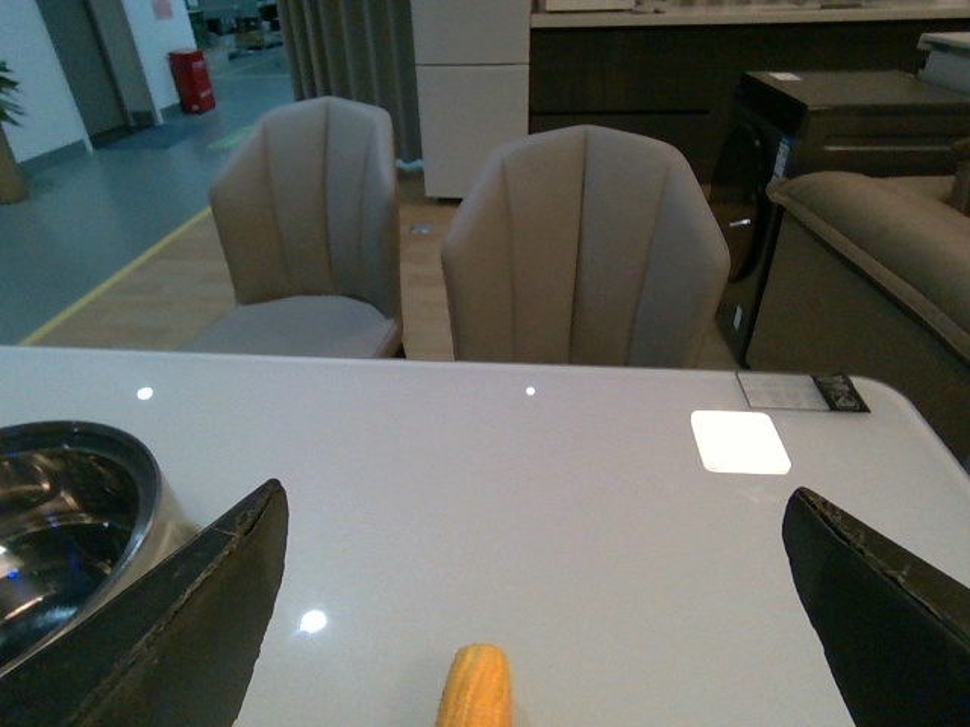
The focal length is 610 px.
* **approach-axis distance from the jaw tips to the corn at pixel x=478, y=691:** 6 in.
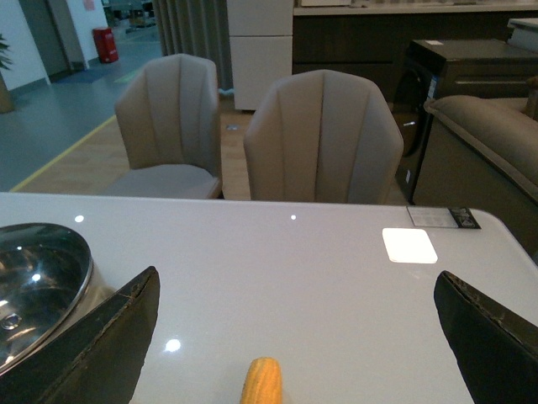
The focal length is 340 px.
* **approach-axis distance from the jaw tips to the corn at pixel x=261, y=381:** 6 in.
